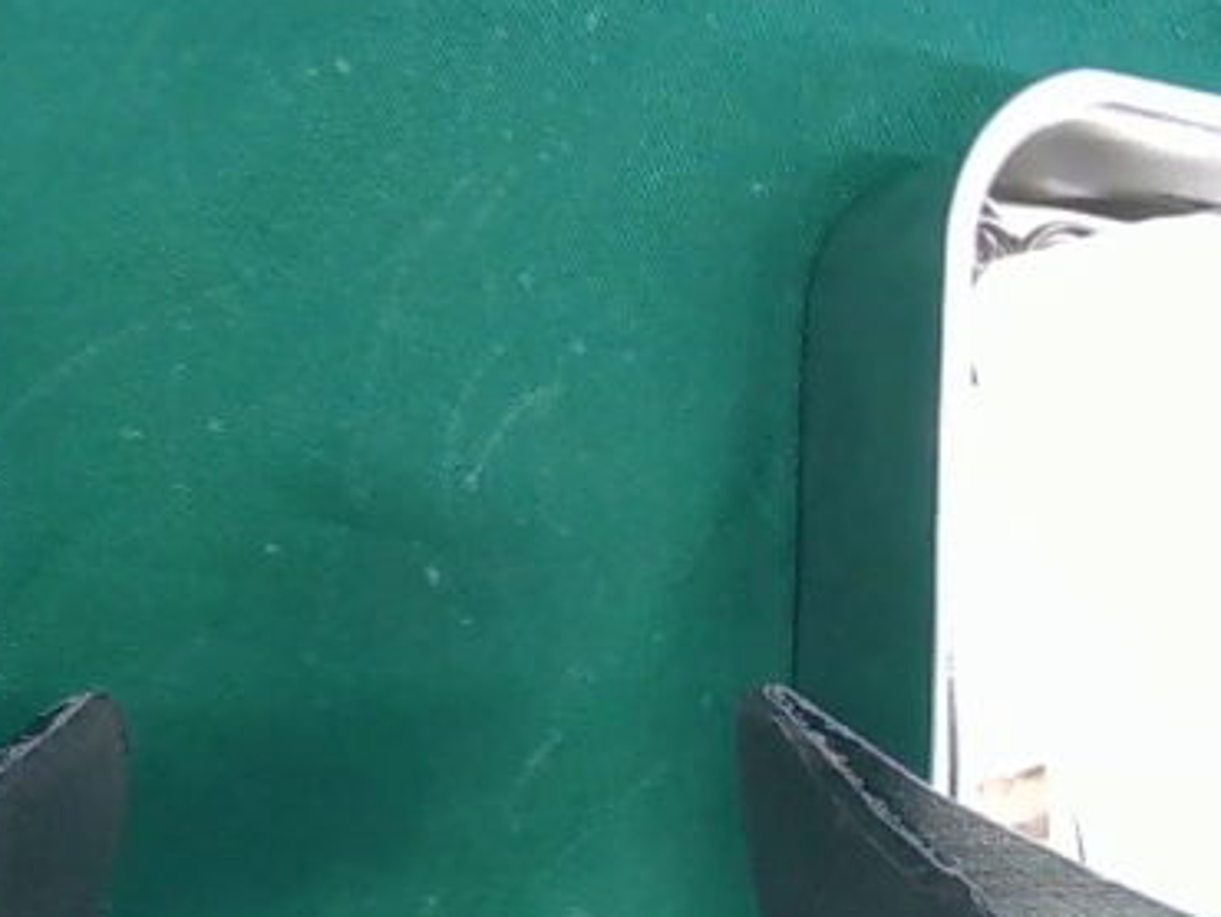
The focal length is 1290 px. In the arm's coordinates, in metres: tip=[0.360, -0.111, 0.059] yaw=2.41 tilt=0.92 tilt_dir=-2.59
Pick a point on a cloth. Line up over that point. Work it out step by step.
Cloth: pixel (163, 199)
Going straight down, the gripper lands at: (345, 673)
Offset right in the image ≈ -0.026 m
Offset up in the image ≈ 0.067 m
Image right, in the arm's axes = (cos(yaw), sin(yaw)) = (cos(2.41), sin(2.41)) = (-0.744, 0.668)
Image up, in the arm's axes = (-sin(yaw), cos(yaw)) = (-0.668, -0.744)
Move = offset right × image right + offset up × image up = -0.026 × (-0.744, 0.668) + 0.067 × (-0.668, -0.744) = (-0.025, -0.067) m
Target = tip + move = (0.360, -0.111) + (-0.025, -0.067) = (0.335, -0.178) m
Distance to move = √((-0.025)² + (-0.067)²) = 0.072 m
Already lined up (within 0.02 m)? 0.072 ≥ 0.02, so no
